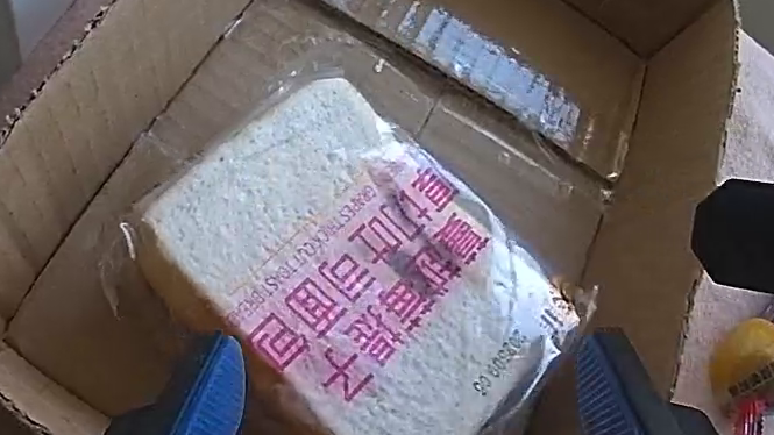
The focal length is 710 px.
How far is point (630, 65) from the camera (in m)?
0.307
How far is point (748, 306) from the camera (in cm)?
28.1
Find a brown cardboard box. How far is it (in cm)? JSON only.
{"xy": [522, 18], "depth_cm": 29.2}
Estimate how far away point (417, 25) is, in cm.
26.5
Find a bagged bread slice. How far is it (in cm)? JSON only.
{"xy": [392, 318], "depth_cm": 17.4}
